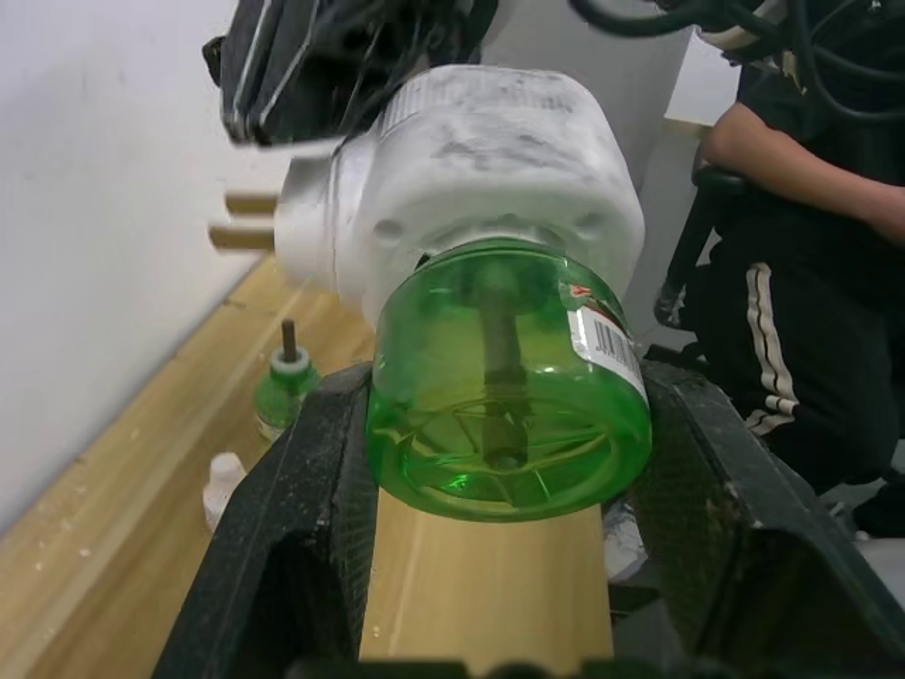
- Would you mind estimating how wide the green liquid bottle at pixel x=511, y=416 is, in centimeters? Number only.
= 3.7
